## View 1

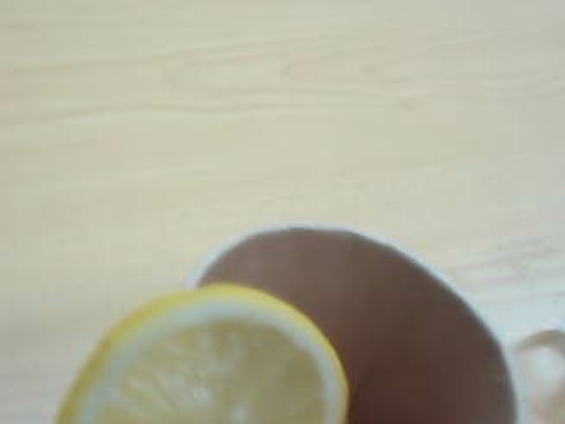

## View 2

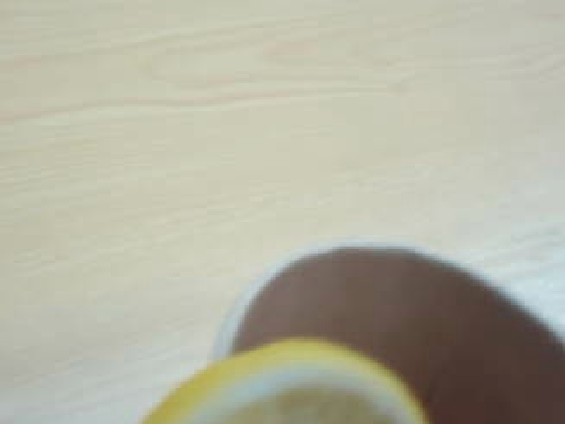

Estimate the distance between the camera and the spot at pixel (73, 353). 23.2 centimetres
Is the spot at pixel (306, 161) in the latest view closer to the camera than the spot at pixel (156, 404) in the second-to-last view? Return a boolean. false
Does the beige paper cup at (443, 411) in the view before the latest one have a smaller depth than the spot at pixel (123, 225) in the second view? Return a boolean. true
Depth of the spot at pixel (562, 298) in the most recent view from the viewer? 30.4 centimetres
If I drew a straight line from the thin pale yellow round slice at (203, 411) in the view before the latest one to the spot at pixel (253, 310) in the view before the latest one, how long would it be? 2.0 centimetres
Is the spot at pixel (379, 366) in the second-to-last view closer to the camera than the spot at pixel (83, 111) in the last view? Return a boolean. true
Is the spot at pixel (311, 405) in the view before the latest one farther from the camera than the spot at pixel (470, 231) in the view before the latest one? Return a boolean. false
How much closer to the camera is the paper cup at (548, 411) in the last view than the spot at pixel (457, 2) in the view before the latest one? 38.6 centimetres
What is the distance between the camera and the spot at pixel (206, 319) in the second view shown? 25.5 centimetres
